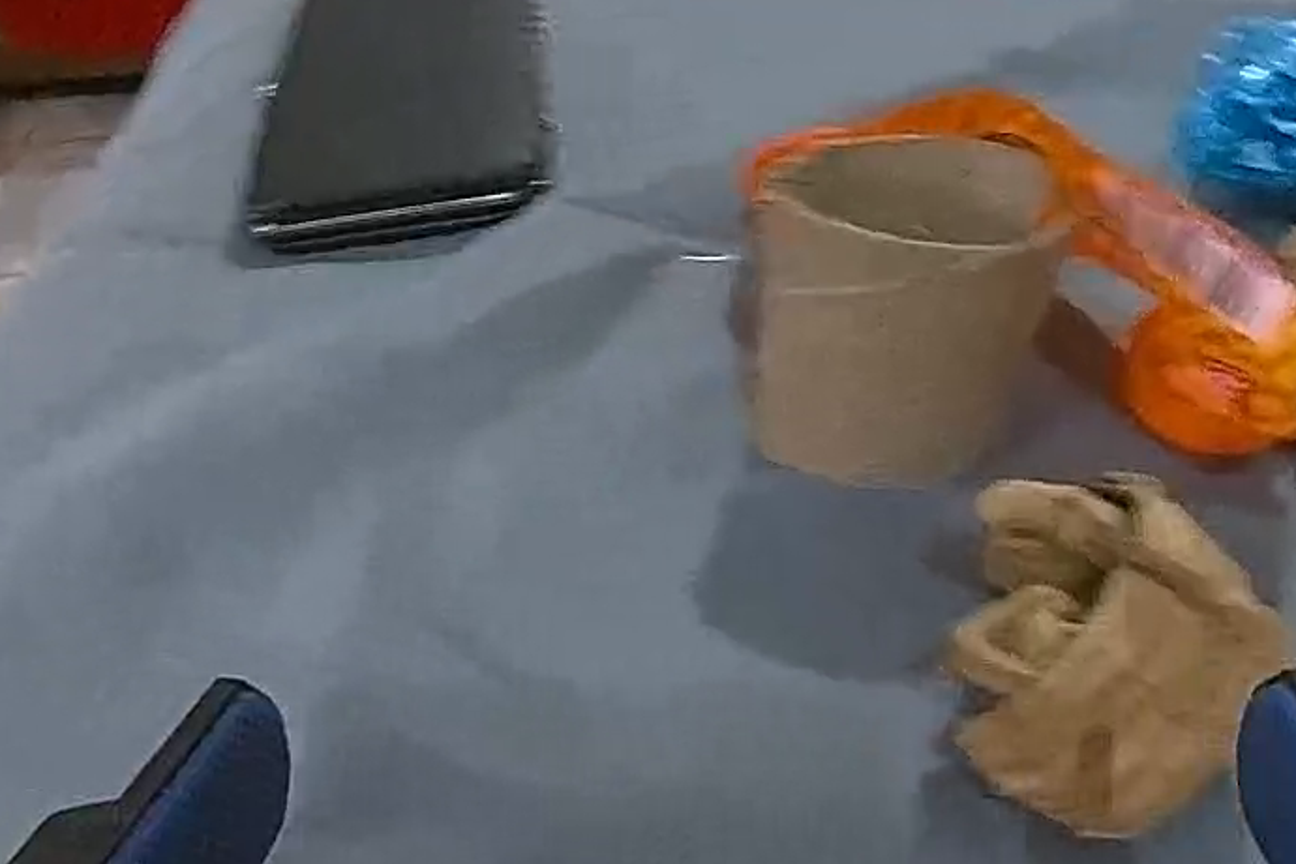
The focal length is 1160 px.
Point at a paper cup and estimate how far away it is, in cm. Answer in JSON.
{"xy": [899, 325], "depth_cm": 19.9}
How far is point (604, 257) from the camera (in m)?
0.262
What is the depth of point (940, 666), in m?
0.189
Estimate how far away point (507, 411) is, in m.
0.231
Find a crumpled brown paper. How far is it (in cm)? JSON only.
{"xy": [1107, 653], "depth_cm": 15.6}
